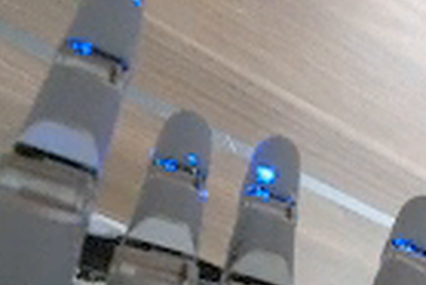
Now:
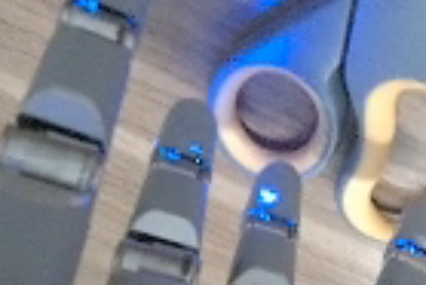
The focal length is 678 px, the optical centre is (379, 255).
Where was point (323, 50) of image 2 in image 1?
out of view
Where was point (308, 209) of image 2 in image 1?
out of view
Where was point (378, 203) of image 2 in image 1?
out of view
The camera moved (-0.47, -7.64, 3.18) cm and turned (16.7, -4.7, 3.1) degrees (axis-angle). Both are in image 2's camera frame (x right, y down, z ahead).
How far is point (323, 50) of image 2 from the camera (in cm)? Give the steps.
Same point in image 1: out of view, so can't triangulate
Depth by eye: about 18.7 cm
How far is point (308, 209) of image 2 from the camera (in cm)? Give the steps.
Same point in image 1: out of view, so can't triangulate
Depth by eye: about 25.6 cm
